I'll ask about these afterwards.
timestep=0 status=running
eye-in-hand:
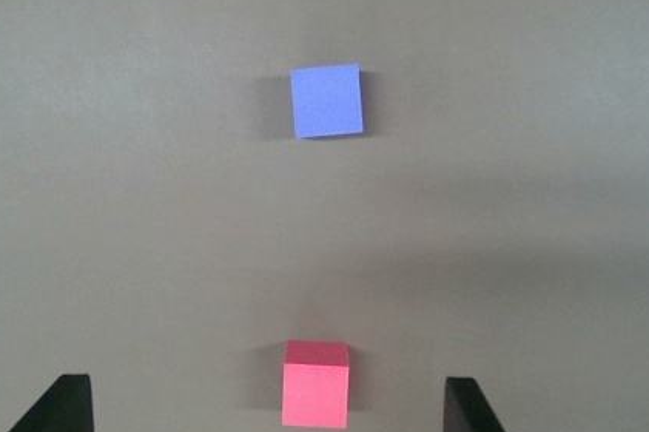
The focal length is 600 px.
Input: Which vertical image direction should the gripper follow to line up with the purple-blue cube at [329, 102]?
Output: Up
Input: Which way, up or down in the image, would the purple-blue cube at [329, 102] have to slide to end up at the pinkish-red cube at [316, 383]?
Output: Down
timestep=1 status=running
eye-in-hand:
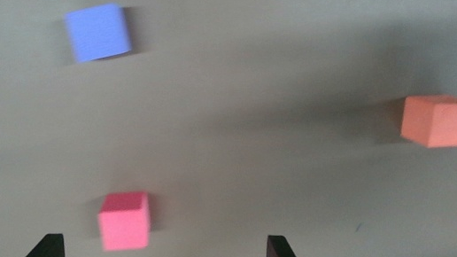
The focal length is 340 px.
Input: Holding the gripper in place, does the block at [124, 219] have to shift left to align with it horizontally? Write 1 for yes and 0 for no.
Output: 0
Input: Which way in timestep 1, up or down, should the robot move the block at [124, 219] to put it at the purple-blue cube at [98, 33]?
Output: Up
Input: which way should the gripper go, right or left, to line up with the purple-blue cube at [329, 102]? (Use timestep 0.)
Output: Right
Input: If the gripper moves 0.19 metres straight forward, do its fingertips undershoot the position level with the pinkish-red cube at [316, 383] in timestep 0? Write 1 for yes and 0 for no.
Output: 1
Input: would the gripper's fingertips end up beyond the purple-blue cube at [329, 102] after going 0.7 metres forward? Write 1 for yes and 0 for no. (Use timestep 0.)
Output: 1
